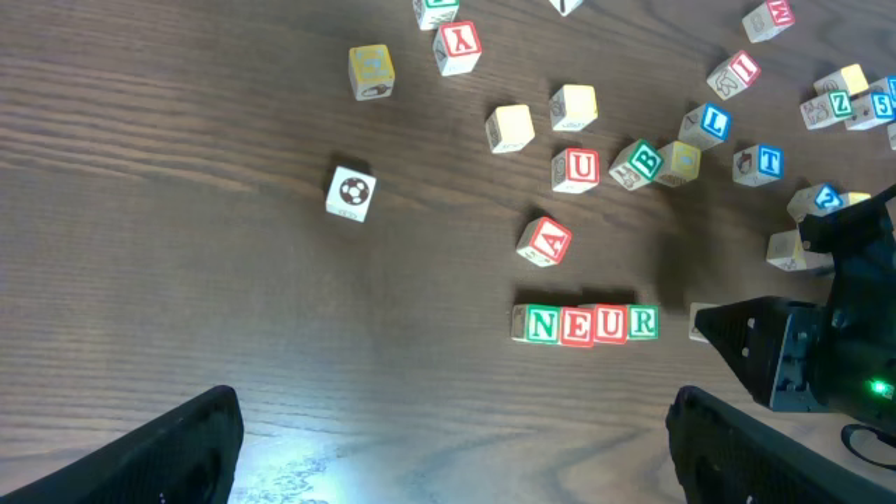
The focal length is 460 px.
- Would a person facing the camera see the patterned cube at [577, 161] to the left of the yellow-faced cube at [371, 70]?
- yes
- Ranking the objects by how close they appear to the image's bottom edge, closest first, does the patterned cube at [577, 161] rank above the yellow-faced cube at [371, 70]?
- yes
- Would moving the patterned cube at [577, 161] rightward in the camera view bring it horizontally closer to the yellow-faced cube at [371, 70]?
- no
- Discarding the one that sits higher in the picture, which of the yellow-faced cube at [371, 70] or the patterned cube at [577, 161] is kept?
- the patterned cube
